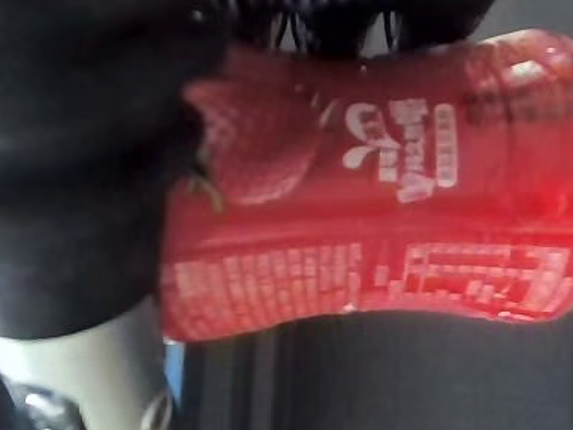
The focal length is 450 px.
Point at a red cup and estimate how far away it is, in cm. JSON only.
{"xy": [448, 179], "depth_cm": 7.8}
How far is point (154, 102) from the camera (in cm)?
5.2
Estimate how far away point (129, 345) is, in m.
0.072
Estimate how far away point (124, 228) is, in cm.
6.1
